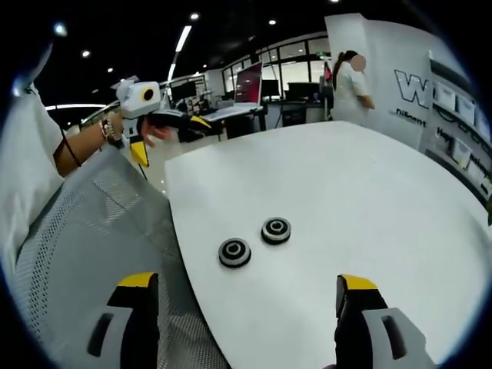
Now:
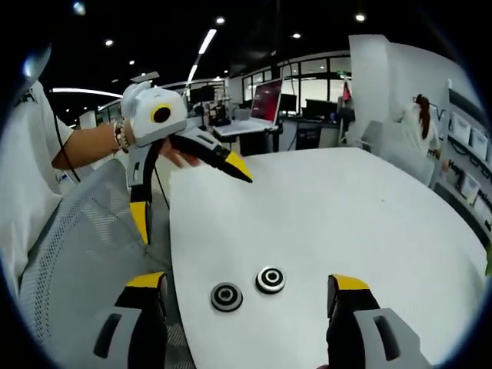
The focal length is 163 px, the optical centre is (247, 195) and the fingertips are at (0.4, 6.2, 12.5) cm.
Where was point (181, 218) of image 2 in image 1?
[179, 192]
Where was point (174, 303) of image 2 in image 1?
[181, 267]
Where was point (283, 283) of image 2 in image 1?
[288, 232]
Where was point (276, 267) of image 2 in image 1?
[280, 218]
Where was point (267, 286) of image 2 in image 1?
[272, 235]
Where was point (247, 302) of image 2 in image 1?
[255, 254]
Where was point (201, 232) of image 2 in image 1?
[201, 201]
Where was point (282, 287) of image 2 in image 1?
[288, 236]
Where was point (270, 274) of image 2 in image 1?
[274, 224]
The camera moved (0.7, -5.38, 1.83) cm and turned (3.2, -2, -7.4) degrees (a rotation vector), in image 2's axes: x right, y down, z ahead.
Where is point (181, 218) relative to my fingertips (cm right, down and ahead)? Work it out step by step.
Same point in image 1: (179, 192)
Lens distortion: too large to triangulate
Depth ≈ 34.4 cm
Right of the camera ≈ -15.1 cm
Down from the camera ≈ 5.3 cm
From the fingertips = (right, down, depth) - fingertips = (-15.1, 5.3, 34.4) - (0.4, 6.2, 12.5) = (-15.5, -0.9, 21.9) cm
Would the fingertips close on that exact spot? no
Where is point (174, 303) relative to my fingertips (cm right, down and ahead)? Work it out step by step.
Same point in image 1: (181, 267)
Lens distortion: too large to triangulate
Depth ≈ 19.3 cm
Right of the camera ≈ -11.3 cm
Down from the camera ≈ 16.7 cm
From the fingertips = (right, down, depth) - fingertips = (-11.3, 16.7, 19.3) - (0.4, 6.2, 12.5) = (-11.7, 10.5, 6.8) cm
Would the fingertips close on that exact spot? no
